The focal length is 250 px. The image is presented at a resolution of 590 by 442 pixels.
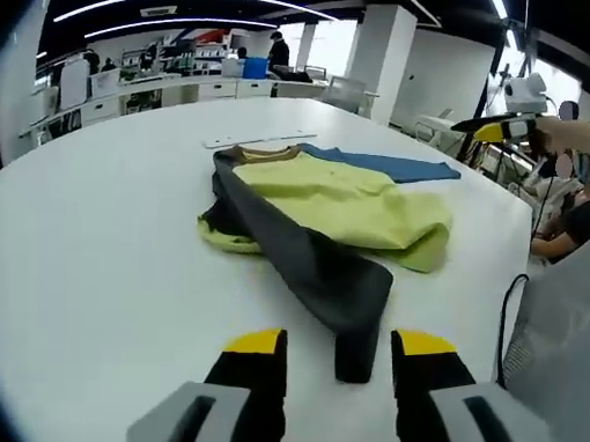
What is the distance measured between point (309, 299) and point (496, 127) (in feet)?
1.082

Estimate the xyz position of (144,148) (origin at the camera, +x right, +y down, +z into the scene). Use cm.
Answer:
(-34.3, -15.8, 45.1)

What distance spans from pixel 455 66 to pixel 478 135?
511.6 cm

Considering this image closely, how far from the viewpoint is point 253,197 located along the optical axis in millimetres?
267

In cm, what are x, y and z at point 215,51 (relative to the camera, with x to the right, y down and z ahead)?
(-214.4, -411.1, 472.3)

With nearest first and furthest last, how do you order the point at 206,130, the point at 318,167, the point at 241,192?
the point at 241,192
the point at 318,167
the point at 206,130

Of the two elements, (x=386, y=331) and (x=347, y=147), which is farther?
(x=347, y=147)

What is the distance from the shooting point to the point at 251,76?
2.329 metres

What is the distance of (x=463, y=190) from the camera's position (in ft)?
1.550

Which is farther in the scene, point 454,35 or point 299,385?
point 454,35

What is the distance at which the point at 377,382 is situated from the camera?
14.3 centimetres

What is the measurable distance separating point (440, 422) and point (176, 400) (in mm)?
77

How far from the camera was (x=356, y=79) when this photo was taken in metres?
3.976

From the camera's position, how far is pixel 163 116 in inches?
27.57

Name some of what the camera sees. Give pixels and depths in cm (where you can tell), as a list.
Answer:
- grey bag-like cover (585,339)
- dark sleeve (309,270): 19.4 cm
- cable (502,324)
- white tabletop (82,258)
- blue template (389,167): 49.1 cm

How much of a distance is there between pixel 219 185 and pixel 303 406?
0.890 feet

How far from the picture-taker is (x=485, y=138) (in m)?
0.246

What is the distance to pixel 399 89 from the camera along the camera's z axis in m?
4.391
